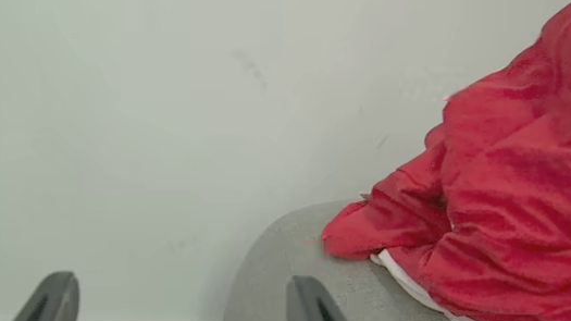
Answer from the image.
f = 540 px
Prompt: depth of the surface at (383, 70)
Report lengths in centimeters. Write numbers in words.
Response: sixty-three centimetres

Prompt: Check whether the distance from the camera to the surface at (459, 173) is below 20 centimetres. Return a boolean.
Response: false

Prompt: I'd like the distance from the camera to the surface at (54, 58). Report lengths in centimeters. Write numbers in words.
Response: fifty-six centimetres

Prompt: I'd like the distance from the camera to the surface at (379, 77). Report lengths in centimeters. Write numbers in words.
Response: sixty-three centimetres

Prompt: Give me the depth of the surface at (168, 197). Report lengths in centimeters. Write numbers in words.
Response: sixty-four centimetres

